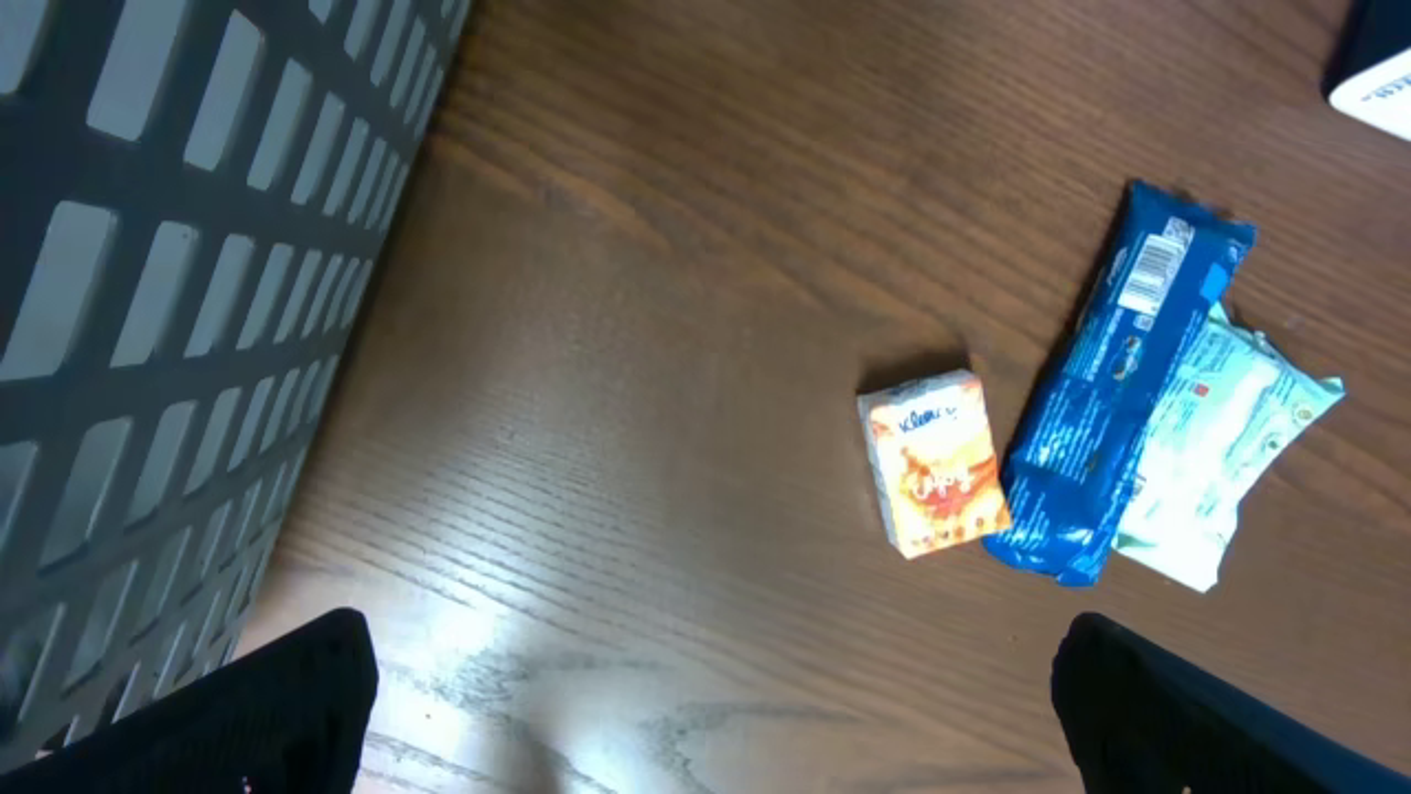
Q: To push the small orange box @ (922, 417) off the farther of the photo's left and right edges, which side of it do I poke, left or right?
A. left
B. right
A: B
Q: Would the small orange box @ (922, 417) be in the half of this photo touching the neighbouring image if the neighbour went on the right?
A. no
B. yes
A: B
